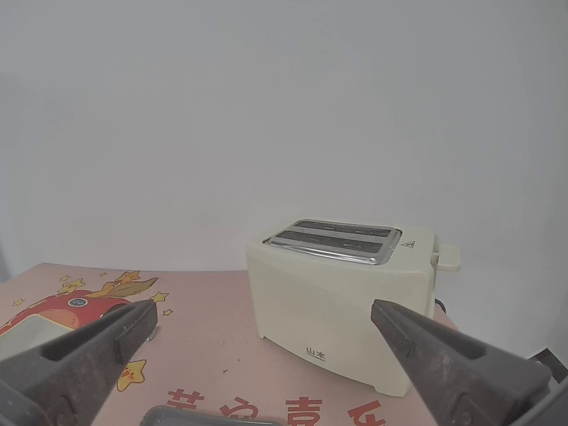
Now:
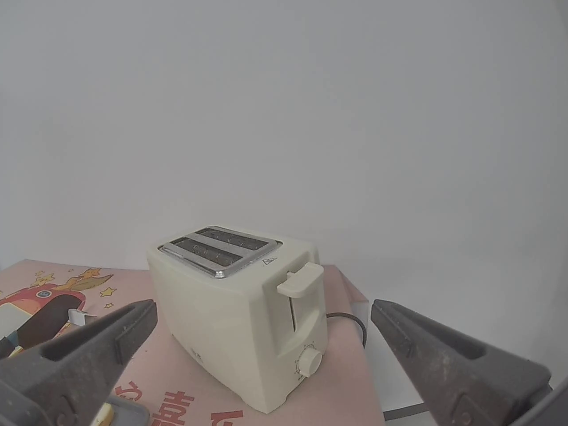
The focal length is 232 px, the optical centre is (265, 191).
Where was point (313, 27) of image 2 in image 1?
[360, 43]
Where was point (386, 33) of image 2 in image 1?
[425, 52]
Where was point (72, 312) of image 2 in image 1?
hidden
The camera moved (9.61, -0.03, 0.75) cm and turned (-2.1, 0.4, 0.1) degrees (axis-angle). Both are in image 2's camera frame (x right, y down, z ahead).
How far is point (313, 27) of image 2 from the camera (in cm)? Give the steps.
Match in image 1: (360, 43)
Lens distortion: too large to triangulate
Estimated depth ≈ 38.6 cm
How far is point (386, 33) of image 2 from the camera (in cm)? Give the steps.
Match in image 1: (425, 52)
Lens distortion: too large to triangulate
Estimated depth ≈ 36.7 cm
